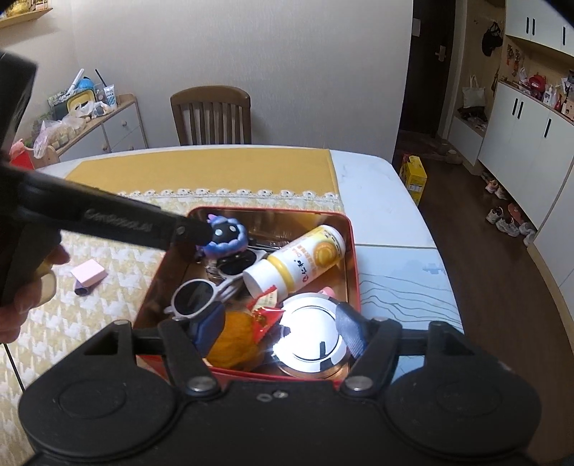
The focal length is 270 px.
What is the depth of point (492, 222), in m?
1.47
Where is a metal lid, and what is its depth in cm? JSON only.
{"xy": [311, 348], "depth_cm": 19.3}
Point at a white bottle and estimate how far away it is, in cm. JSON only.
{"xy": [314, 253], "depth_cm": 25.7}
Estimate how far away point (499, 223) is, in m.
1.42
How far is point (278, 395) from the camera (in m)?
0.05
